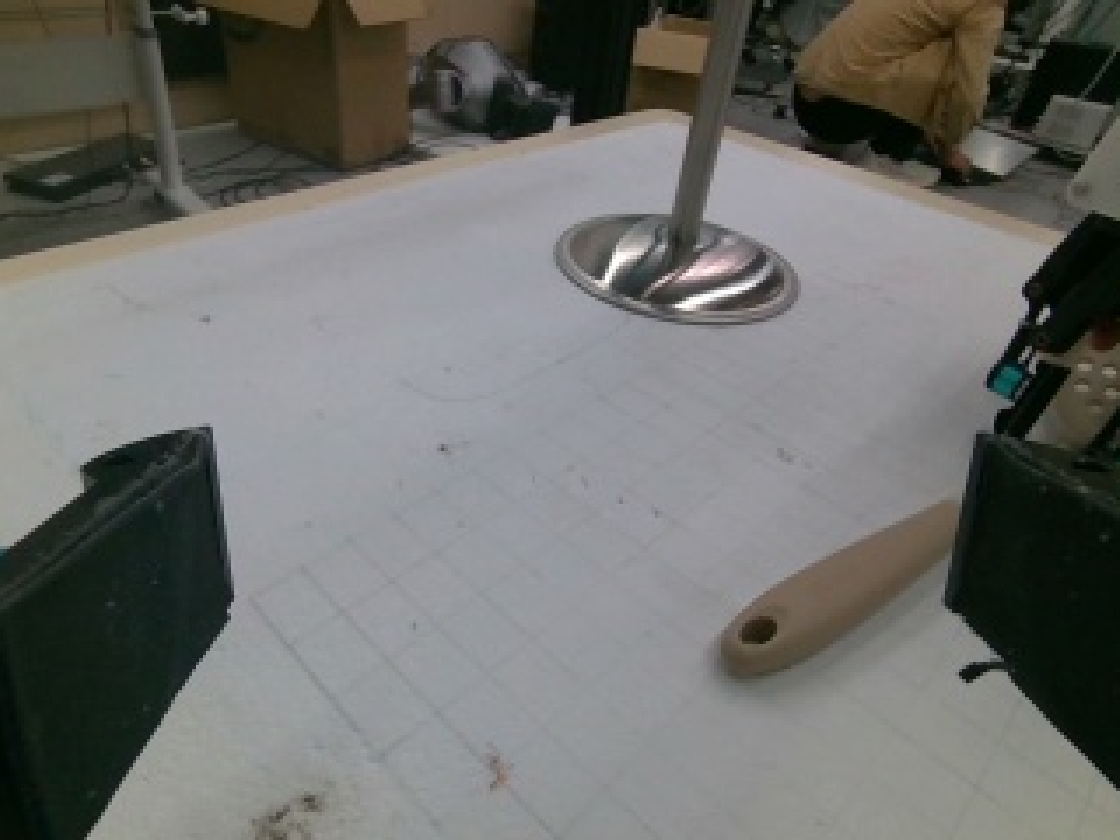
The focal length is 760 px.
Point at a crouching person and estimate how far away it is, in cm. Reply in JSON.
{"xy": [897, 68], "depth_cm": 245.8}
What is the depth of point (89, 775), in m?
0.063
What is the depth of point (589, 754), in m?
0.212
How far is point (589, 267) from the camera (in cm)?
45.6
